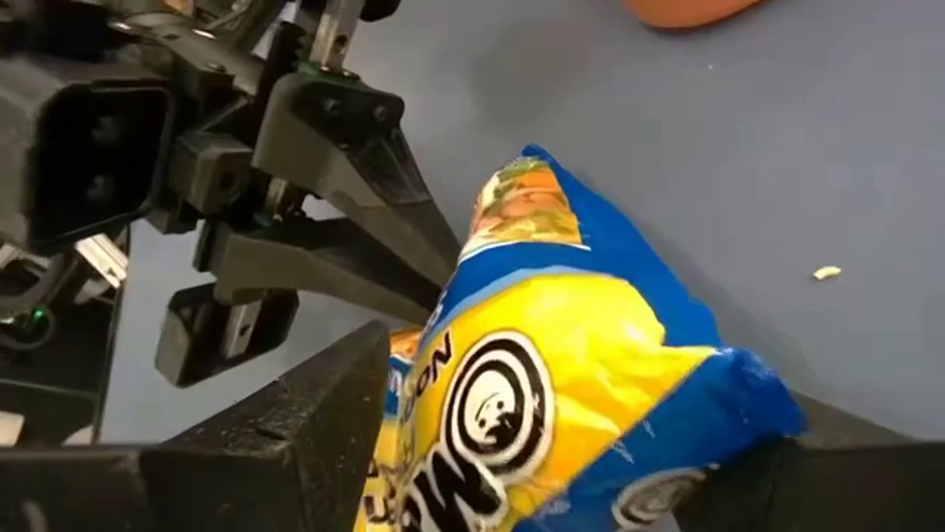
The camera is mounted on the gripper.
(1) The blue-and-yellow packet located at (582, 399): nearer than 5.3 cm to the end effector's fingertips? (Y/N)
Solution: Y
